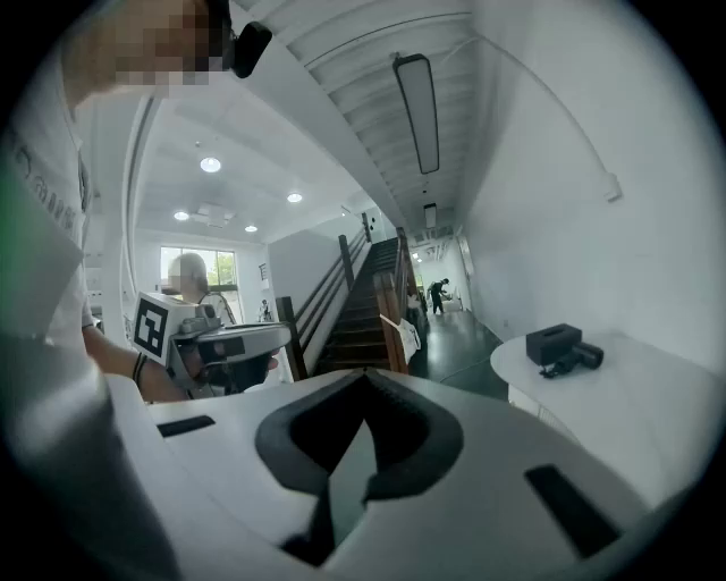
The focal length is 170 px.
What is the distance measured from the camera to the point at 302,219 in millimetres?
6976

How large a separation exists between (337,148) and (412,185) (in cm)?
152.0

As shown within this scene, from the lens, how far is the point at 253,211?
6.103m

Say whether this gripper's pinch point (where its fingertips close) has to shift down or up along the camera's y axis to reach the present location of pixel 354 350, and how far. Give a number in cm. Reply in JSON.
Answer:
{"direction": "down", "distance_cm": 84.1}

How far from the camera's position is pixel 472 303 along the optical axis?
380.4 cm

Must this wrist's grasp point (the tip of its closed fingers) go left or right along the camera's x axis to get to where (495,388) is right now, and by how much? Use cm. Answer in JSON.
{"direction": "right", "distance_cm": 125.2}

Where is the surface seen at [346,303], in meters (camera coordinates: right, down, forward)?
(-0.394, 0.349, 3.532)

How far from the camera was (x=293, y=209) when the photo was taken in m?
6.700

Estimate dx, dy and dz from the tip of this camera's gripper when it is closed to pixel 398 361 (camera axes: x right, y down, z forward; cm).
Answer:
(31.3, 63.5, 138.3)

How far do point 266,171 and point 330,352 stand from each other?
5763 millimetres

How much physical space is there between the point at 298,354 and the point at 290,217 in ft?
22.466

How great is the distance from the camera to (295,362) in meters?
1.996

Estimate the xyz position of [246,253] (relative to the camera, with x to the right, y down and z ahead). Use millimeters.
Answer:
(-5907, -1650, 7462)

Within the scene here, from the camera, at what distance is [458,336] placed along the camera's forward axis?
295.2 centimetres

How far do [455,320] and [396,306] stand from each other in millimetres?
3384

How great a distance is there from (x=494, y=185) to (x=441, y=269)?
4795 millimetres

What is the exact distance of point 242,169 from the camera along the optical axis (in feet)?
13.223

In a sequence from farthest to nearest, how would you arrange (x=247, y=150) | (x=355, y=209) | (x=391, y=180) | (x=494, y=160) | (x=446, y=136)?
(x=355, y=209) > (x=247, y=150) > (x=391, y=180) > (x=446, y=136) > (x=494, y=160)

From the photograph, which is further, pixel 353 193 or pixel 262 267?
pixel 262 267

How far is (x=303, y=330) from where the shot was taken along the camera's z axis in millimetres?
2335

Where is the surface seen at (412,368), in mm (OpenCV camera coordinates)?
(646, 1125, 2191)

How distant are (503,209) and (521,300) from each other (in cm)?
88.7

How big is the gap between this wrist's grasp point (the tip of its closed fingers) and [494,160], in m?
1.923

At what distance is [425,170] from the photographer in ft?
4.946

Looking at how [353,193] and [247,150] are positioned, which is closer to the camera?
[247,150]

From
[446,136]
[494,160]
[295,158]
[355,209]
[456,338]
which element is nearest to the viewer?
[494,160]

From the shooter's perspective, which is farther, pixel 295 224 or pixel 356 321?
pixel 295 224
